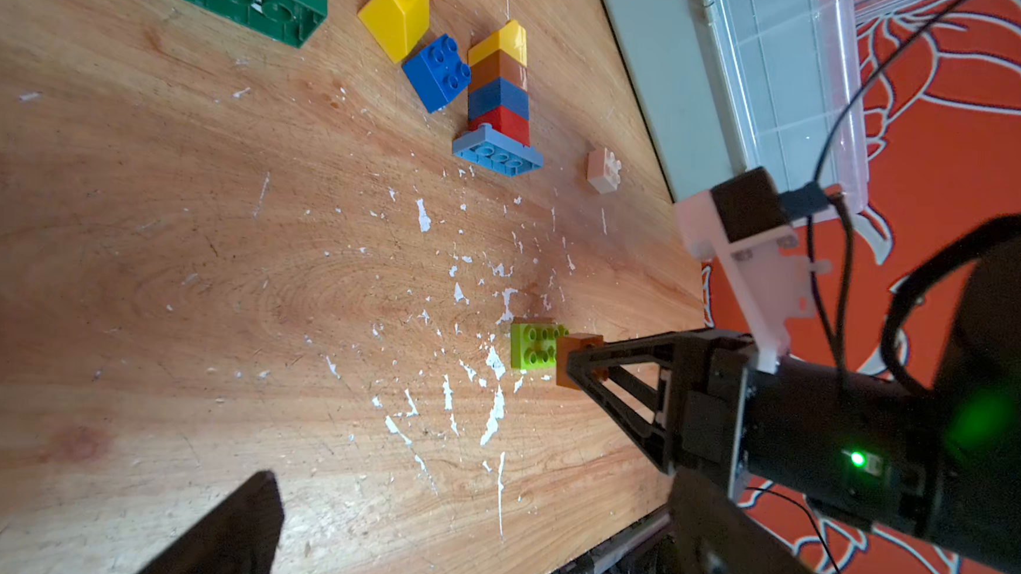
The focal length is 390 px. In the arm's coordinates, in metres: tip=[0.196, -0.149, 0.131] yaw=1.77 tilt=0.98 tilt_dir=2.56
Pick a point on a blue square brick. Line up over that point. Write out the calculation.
Blue square brick: at (499, 93)
Spot straight below the gripper: (279, 419)
Gap right in the image: about 0.117 m
Gap up in the image: about 0.185 m
Image right, in the arm's axes = (cos(yaw), sin(yaw)) = (cos(1.77), sin(1.77)) = (-0.198, 0.980)
Image up, in the arm's axes = (-sin(yaw), cos(yaw)) = (-0.980, -0.198)
Move = gap right * image right + gap up * image up = 0.117 * (-0.198, 0.980) + 0.185 * (-0.980, -0.198) = (-0.204, 0.078) m
New position = tip + move = (0.196, -0.149) + (-0.204, 0.078) = (-0.008, -0.071) m
Distance to move = sqrt((-0.204)^2 + 0.078^2) = 0.218 m
Lined up to begin with (within 0.02 m)? 0.218 >= 0.02, so no
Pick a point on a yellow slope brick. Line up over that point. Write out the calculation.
Yellow slope brick: at (393, 15)
Spot straight below the gripper: (279, 419)
Gap right in the image: about 0.037 m
Gap up in the image: about 0.197 m
Image right, in the arm's axes = (cos(yaw), sin(yaw)) = (cos(1.77), sin(1.77)) = (-0.198, 0.980)
Image up, in the arm's axes = (-sin(yaw), cos(yaw)) = (-0.980, -0.198)
Move = gap right * image right + gap up * image up = 0.037 * (-0.198, 0.980) + 0.197 * (-0.980, -0.198) = (-0.200, -0.003) m
New position = tip + move = (0.196, -0.149) + (-0.200, -0.003) = (-0.004, -0.152) m
Distance to move = sqrt((-0.200)^2 + (-0.003)^2) = 0.200 m
Lined up to begin with (within 0.02 m)? 0.200 >= 0.02, so no
